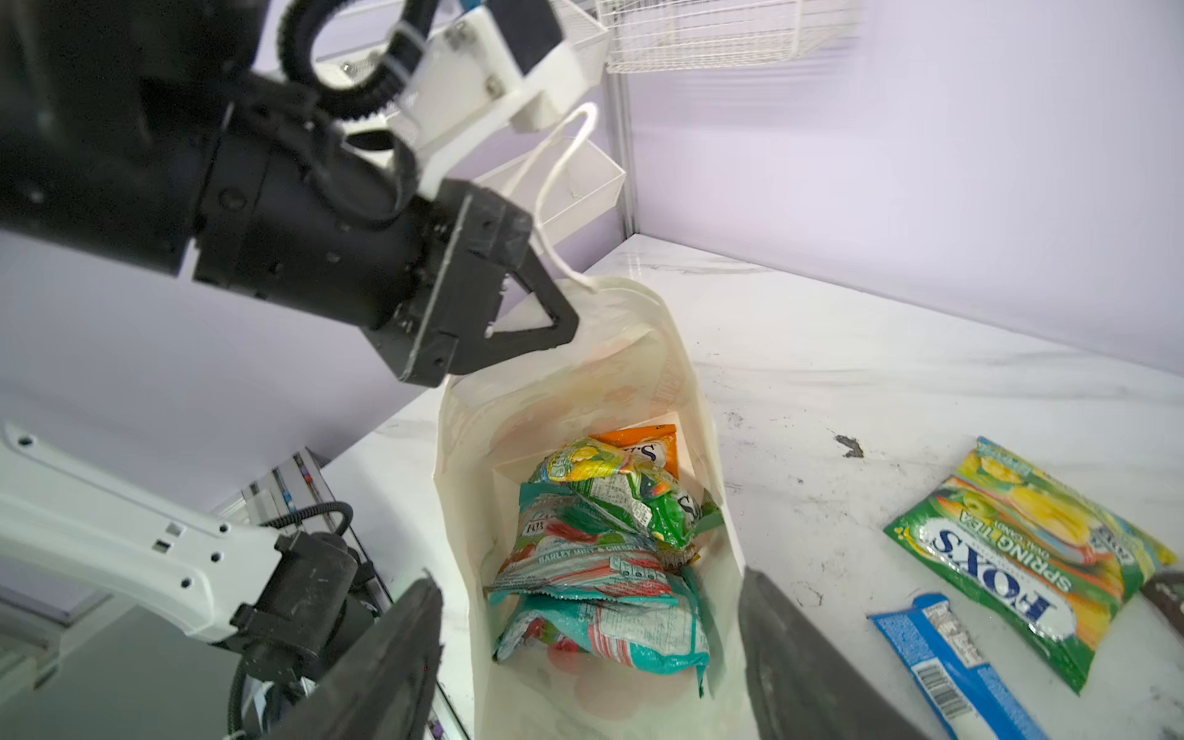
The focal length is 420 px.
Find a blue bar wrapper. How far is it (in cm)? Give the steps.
Position in the image: (964, 689)
Endpoints: (927, 699), (983, 659)
Size in the image = √((983 − 927)² + (699 − 659)²) = 69 px
Physical size ≈ 5.1 cm
Distance = focal length × physical size ÷ size in the image = 420 × 5.1 ÷ 69 = 31.0 cm
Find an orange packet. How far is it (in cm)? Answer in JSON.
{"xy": [647, 440], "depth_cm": 41.7}
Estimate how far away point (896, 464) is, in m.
0.433
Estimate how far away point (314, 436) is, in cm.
61.8
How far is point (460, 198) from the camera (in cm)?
13.4
